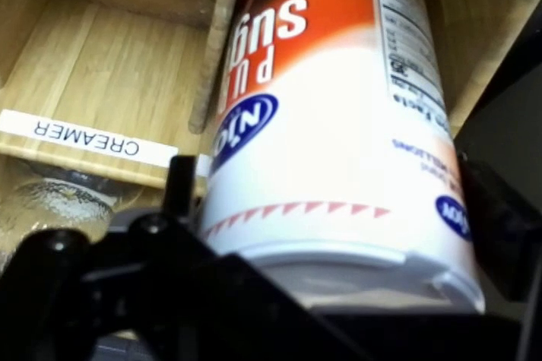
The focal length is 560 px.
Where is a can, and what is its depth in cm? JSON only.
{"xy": [332, 141], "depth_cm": 14.1}
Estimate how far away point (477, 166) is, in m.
0.15
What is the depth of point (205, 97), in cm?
25.0
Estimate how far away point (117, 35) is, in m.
0.30
